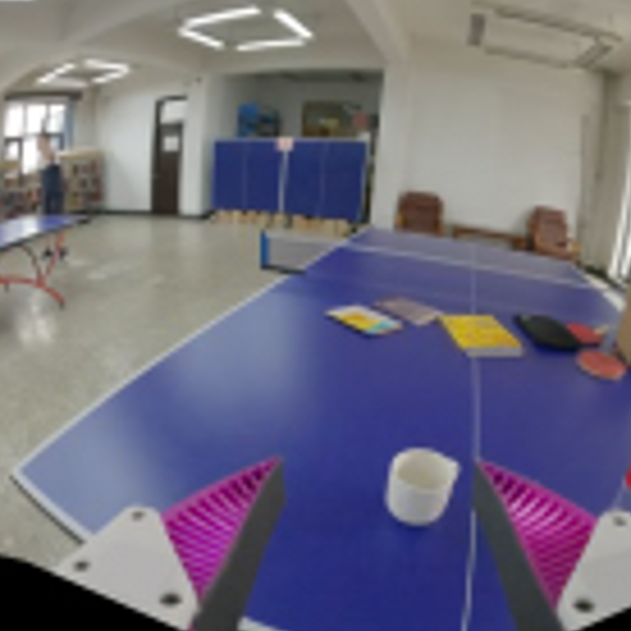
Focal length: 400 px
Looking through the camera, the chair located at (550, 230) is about 5.44 metres away.
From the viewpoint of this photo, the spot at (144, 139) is 7.62 metres away.
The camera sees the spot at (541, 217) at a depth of 5.48 metres.
